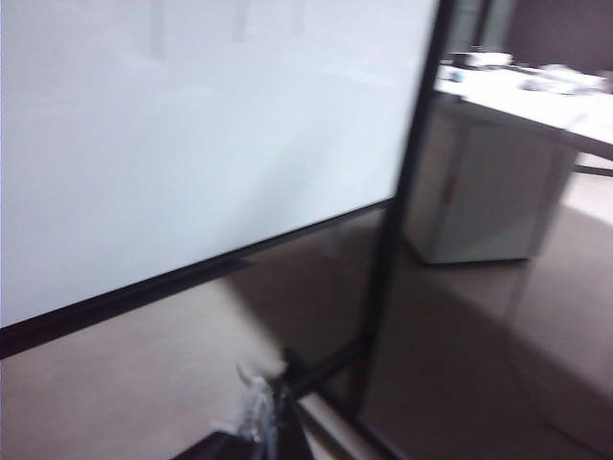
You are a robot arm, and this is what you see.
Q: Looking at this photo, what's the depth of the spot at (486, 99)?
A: approx. 3.8 feet
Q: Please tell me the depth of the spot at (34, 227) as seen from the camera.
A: approx. 1.3 feet
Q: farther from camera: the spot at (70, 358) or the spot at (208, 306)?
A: the spot at (208, 306)
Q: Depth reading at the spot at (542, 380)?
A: approx. 4.3 feet
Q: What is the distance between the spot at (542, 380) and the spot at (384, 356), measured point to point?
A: approx. 1.6 feet
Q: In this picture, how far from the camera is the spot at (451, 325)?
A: approx. 5.0 feet
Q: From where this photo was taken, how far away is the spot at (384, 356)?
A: approx. 4.5 feet
